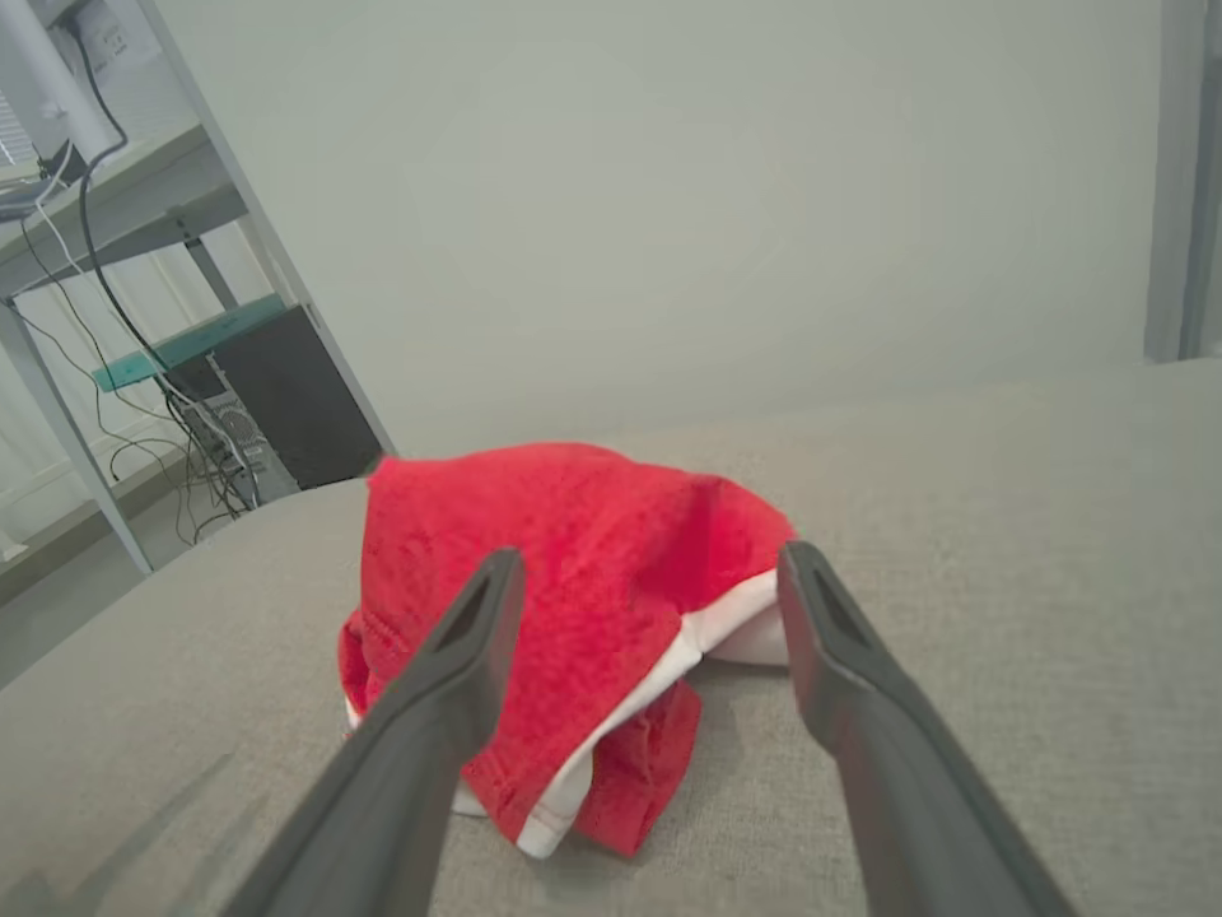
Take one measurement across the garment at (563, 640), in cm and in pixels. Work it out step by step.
Actual size ~ 12.6 cm
Endpoints: (524, 848), (600, 448)
Size in pixels = sqrt((600 - 524)**2 + (848 - 448)**2) = 407 px
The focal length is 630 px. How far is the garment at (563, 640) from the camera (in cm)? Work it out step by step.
Depth = focal length * actual size / size in pixels = 630 * 12.6 / 407 = 19.5 cm
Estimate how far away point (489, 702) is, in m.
0.085
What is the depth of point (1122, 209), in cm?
53.5
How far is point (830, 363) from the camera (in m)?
0.688
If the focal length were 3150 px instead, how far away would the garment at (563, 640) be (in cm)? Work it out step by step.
Depth = focal length * actual size / size in pixels = 3150 * 12.6 / 407 = 97.5 cm
